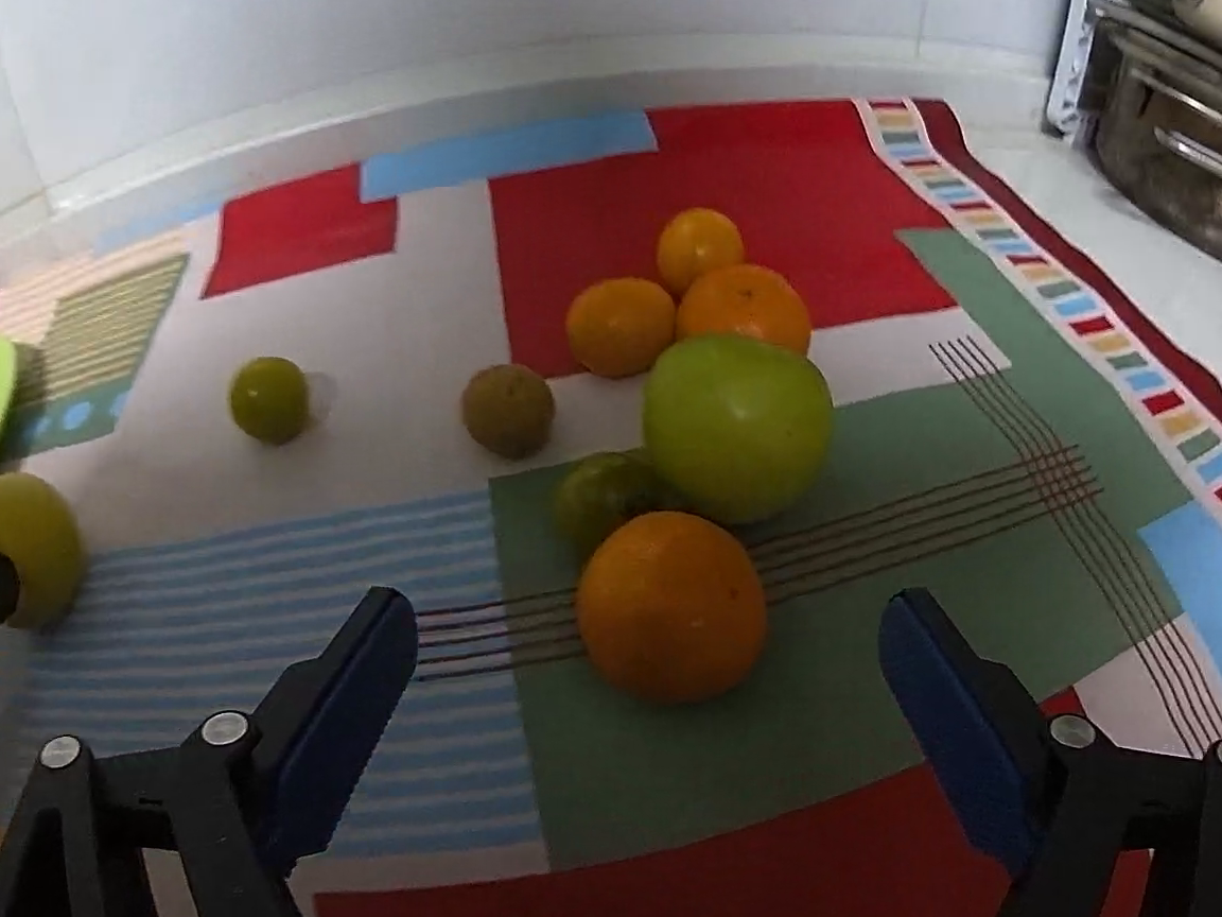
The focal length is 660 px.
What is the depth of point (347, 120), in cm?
30.9
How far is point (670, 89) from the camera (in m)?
0.344
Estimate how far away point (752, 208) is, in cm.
29.2
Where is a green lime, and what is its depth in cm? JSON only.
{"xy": [269, 388], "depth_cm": 18.6}
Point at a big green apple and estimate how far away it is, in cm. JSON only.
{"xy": [735, 412], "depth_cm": 14.9}
